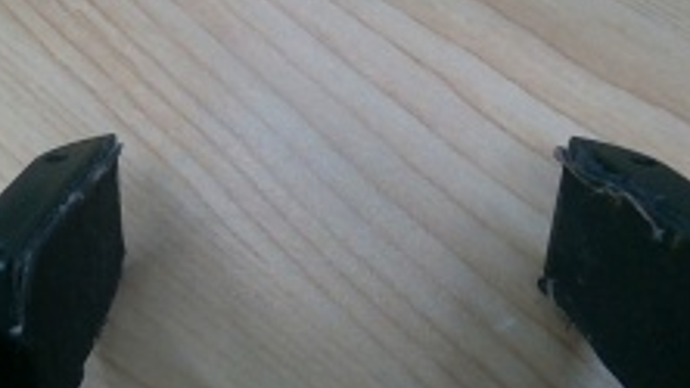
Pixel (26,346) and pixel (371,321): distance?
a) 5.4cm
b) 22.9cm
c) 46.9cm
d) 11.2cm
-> a)
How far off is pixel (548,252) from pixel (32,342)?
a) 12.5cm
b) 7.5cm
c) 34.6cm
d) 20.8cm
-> b)
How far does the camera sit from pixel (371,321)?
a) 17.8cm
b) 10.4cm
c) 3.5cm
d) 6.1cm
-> b)
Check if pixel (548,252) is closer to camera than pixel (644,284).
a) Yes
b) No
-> b)
